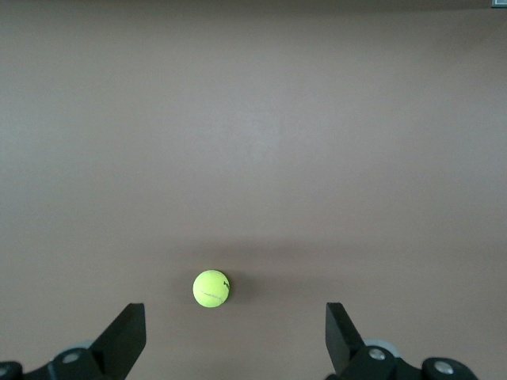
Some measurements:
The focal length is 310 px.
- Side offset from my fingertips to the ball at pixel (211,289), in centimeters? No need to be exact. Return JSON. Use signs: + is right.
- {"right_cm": -7}
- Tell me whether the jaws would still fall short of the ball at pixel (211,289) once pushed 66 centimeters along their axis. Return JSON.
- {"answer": false}
